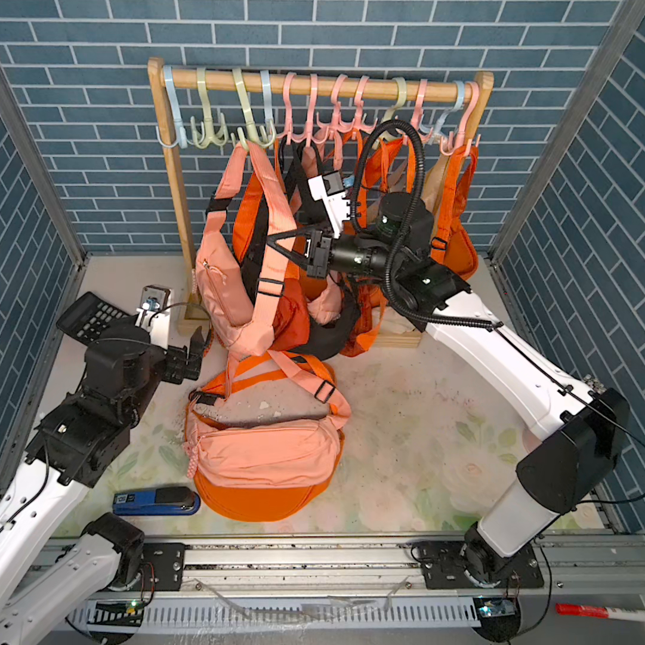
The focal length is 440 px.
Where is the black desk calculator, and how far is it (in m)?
(92, 318), 1.062 m
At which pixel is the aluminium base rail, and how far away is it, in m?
(507, 588), 0.730 m
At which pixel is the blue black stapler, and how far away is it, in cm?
(125, 500), 78.8 cm
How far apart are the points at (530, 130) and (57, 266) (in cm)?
120.4
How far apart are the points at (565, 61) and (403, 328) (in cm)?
62.0
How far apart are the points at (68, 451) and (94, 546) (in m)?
0.259
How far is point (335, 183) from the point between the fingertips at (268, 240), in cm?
13.3
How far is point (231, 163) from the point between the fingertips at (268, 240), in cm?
16.3
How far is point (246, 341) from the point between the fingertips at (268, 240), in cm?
18.6
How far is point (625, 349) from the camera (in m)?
0.827
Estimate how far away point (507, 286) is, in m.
1.234
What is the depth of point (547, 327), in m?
1.068
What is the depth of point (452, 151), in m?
0.737
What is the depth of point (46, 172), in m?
1.046
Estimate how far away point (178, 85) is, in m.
0.708
